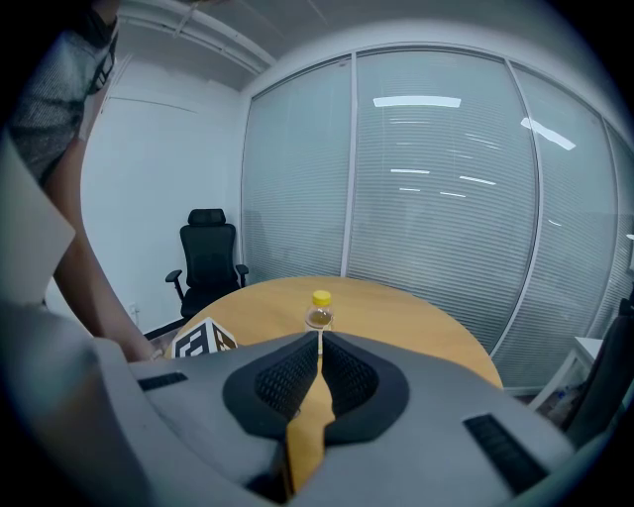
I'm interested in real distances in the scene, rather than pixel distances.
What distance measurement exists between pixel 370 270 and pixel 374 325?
42.1 cm

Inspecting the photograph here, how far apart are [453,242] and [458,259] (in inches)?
3.79

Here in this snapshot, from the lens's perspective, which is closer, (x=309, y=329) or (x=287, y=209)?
(x=309, y=329)

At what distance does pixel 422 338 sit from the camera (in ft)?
1.308

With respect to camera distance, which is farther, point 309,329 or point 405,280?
point 405,280

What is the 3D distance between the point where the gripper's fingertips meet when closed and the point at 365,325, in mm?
443

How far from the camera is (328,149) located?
81.9 cm

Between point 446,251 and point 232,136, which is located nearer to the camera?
point 446,251

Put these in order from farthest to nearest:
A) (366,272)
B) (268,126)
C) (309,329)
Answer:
(268,126), (366,272), (309,329)

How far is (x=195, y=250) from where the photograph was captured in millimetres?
1114

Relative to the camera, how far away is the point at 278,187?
1.054 meters

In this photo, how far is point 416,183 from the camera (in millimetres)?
644

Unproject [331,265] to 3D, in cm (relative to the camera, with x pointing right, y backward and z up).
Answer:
(8.1, -96.7, -6.8)

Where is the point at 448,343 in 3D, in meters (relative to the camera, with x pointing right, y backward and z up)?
(0.425, -0.358, -0.289)

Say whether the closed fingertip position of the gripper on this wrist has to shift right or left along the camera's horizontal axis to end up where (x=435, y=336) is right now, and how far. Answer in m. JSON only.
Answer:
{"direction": "right", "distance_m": 0.406}

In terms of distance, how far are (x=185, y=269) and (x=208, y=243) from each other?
35.7 cm

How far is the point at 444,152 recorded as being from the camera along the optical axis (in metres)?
0.533

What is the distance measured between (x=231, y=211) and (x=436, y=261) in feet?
5.611

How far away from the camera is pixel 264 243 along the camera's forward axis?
1.238 metres

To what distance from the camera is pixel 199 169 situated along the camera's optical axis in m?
1.065

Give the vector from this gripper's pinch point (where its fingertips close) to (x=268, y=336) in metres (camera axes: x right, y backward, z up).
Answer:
(-0.138, -0.286, -0.181)

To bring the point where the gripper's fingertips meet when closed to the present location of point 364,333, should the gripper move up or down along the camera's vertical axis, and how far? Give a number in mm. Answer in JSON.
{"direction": "down", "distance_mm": 194}

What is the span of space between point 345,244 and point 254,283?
3.390 feet

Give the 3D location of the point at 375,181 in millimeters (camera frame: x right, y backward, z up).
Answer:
(312, -743, 404)

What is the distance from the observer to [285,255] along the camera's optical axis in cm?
114.0

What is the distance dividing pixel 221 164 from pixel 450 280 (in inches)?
80.50

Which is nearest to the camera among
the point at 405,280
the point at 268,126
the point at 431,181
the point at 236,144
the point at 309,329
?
the point at 309,329
